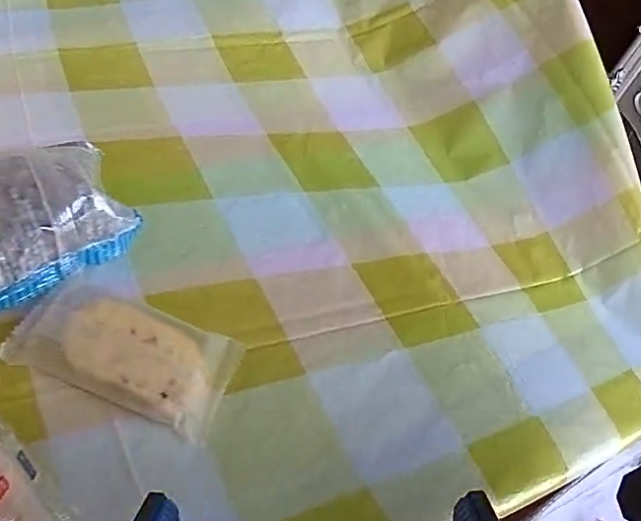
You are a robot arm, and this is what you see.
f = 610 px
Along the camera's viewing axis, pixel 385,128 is 42.2 cm out.
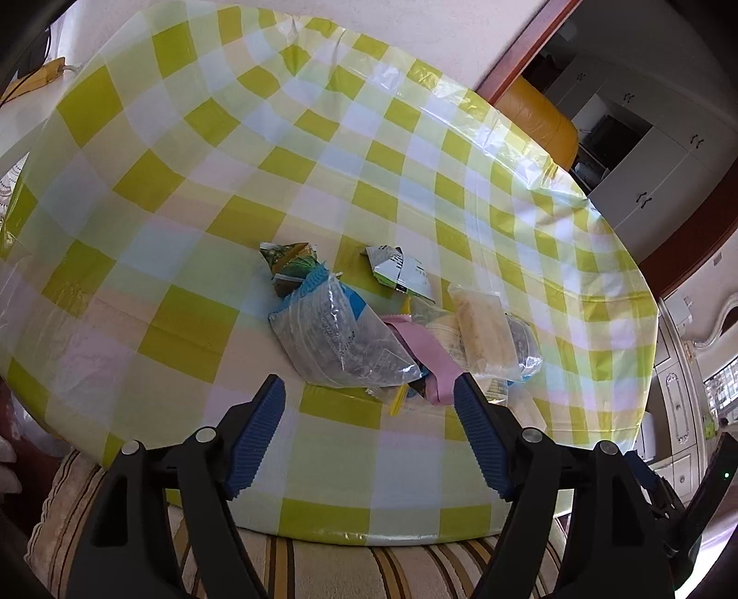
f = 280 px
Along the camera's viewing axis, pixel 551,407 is 27.6 cm out.
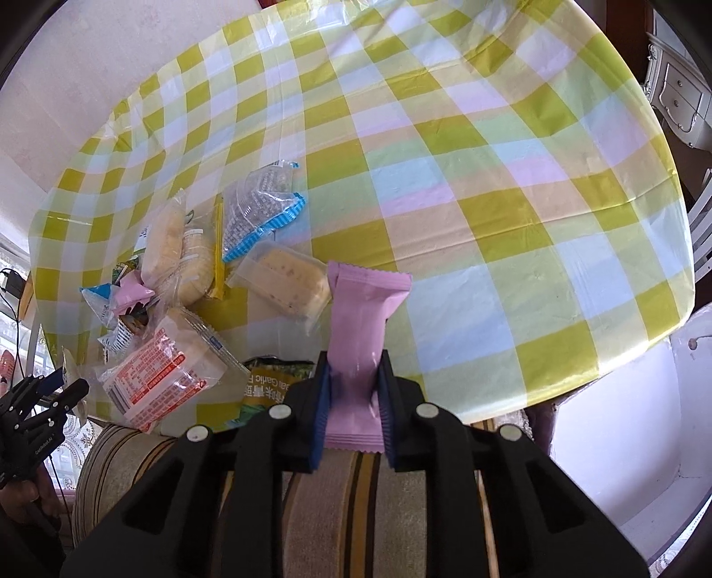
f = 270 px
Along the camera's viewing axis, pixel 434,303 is 15.9 cm out.
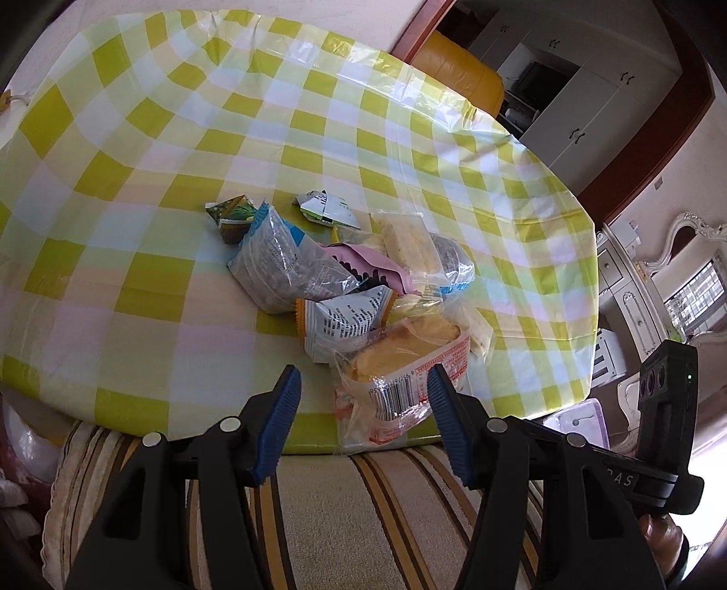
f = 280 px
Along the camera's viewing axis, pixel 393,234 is 22.3 cm out.
